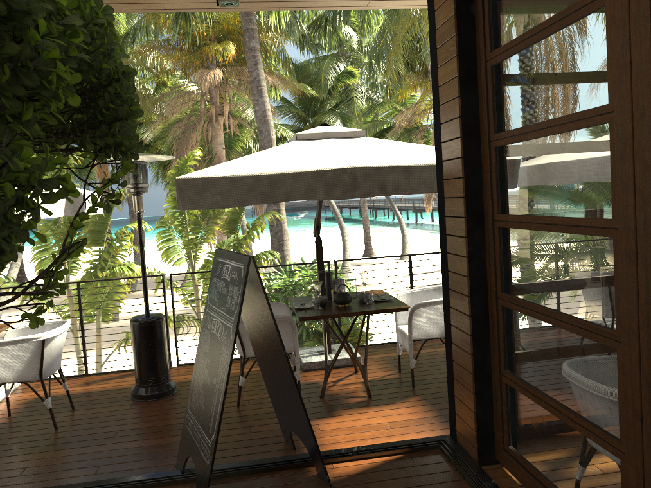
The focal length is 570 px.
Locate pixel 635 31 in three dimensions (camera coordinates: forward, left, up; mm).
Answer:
(1999, -1097, 750)

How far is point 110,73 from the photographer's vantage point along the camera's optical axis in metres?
1.10

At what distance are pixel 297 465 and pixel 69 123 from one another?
9.72 feet

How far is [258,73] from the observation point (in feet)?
39.0

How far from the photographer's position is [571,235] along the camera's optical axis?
8.32 ft

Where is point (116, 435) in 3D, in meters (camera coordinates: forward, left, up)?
(4.31, 1.57, -1.44)

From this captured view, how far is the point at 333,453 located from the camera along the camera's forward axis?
12.2 feet

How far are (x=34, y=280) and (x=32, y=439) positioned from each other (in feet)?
12.9

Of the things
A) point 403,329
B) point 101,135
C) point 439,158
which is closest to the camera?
point 101,135

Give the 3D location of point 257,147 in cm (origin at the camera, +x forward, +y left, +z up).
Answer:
(2678, 321, 456)

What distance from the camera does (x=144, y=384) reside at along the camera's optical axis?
506cm

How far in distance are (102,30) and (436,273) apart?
25515mm

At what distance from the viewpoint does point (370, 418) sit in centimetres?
431

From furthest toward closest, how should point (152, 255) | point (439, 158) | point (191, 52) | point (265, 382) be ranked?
point (152, 255) → point (191, 52) → point (265, 382) → point (439, 158)

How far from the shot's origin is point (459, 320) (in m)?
3.56

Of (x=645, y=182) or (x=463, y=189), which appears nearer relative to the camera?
(x=645, y=182)

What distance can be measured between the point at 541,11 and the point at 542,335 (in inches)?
61.2

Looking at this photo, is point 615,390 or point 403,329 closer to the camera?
point 615,390

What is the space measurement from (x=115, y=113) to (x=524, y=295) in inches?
96.7

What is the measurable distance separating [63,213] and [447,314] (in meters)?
3.07

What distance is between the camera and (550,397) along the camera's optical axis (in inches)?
111

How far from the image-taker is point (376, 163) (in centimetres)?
392
